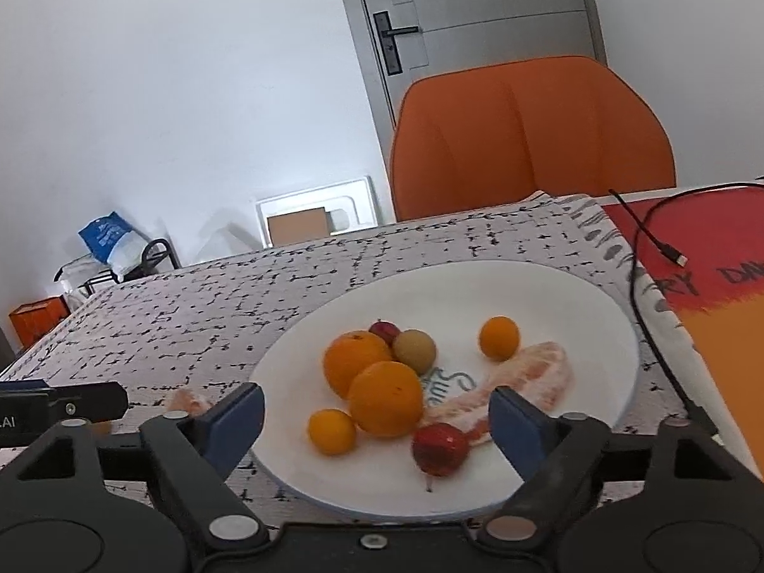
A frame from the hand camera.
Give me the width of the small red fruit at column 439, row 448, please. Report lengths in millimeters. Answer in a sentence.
The real width of the small red fruit at column 439, row 448 is roughly 25 millimeters.
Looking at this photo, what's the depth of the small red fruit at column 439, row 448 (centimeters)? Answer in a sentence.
The small red fruit at column 439, row 448 has a depth from the camera of 19.3 centimeters.
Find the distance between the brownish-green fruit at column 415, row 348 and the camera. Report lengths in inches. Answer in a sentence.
The brownish-green fruit at column 415, row 348 is at a depth of 10.4 inches.
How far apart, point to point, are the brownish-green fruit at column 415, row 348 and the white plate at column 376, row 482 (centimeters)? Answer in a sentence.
Measured point to point, the brownish-green fruit at column 415, row 348 and the white plate at column 376, row 482 are 8.4 centimeters apart.
